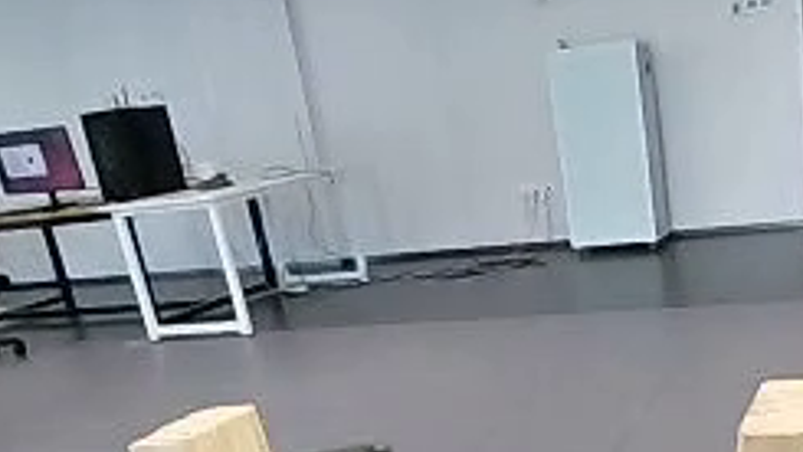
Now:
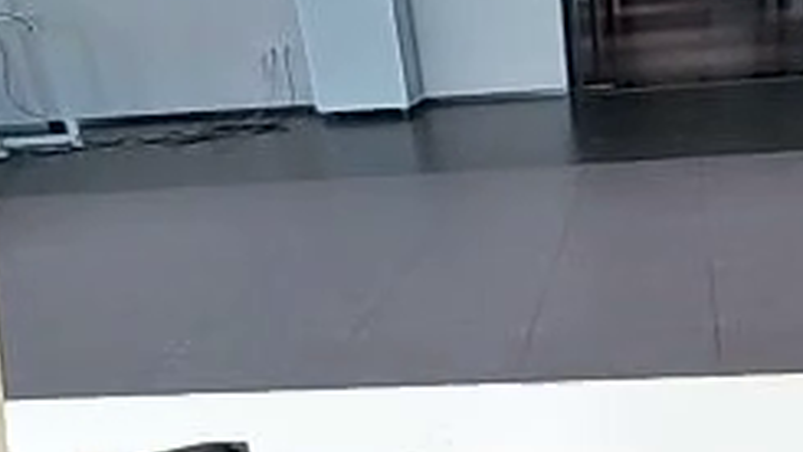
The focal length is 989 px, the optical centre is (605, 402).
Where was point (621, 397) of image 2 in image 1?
out of view
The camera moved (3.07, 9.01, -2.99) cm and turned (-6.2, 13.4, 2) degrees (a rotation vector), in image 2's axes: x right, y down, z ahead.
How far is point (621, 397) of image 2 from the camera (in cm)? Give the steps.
Same point in image 1: out of view, so can't triangulate
Depth: about 53.1 cm
